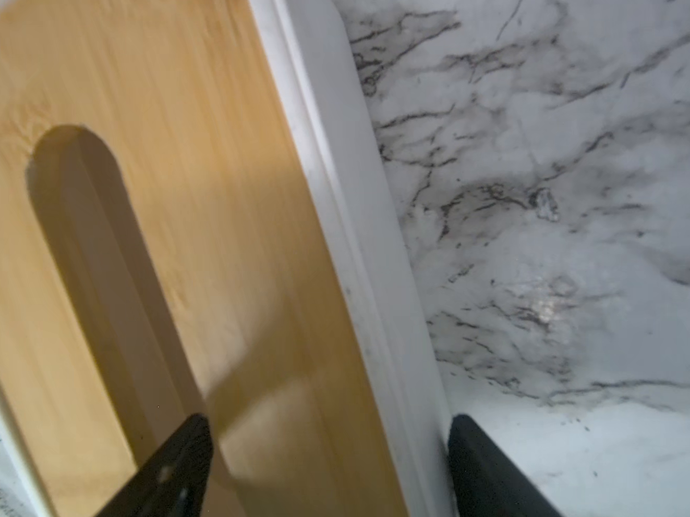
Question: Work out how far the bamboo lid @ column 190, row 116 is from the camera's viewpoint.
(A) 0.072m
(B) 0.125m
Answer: (A)

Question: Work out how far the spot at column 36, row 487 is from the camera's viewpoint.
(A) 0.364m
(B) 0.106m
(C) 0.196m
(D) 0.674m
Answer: (B)

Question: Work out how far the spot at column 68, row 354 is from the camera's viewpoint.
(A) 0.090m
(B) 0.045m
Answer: (A)

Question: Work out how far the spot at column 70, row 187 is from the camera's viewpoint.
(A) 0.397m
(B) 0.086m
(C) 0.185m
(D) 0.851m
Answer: (B)

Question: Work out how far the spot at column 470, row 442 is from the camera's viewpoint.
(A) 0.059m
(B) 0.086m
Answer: (B)

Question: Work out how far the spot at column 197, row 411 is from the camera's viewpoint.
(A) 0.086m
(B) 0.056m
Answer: (A)

